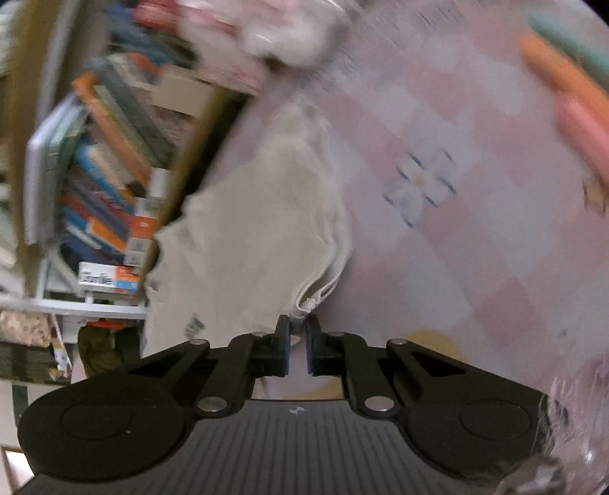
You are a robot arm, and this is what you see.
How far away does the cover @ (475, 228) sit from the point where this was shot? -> It's about 4.4 in away.
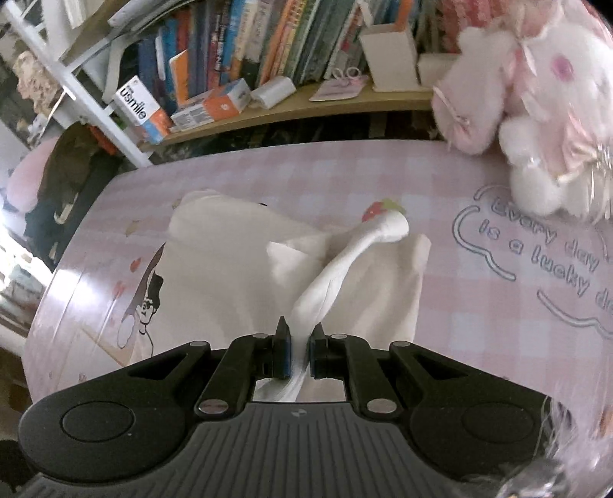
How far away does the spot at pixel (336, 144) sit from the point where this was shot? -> It's about 12.6 in away.
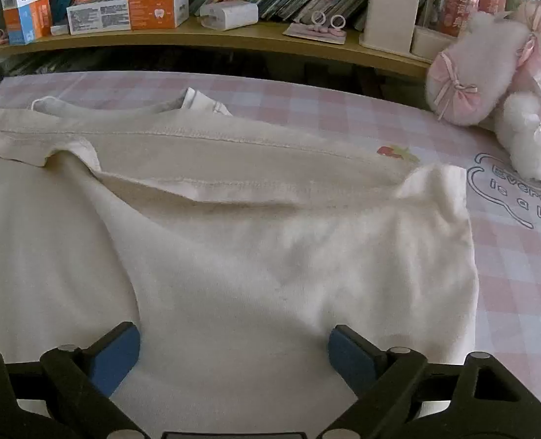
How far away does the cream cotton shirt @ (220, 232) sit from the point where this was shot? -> It's about 6.7 in away.
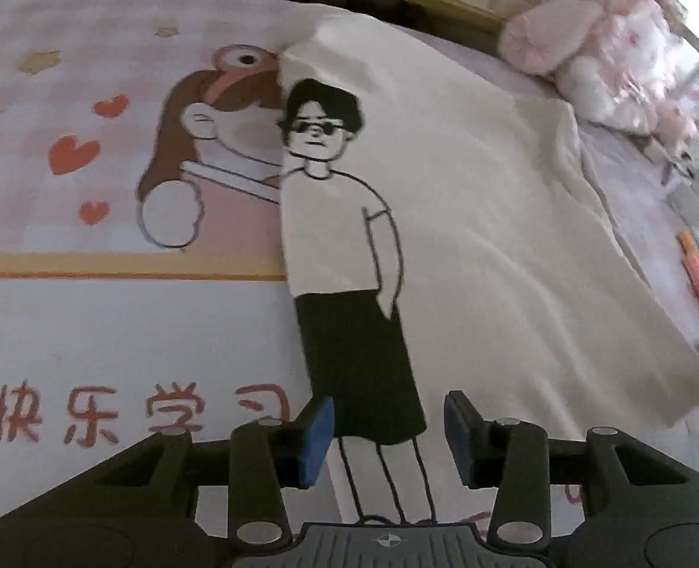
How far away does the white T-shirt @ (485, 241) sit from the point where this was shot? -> It's about 9.8 in away.
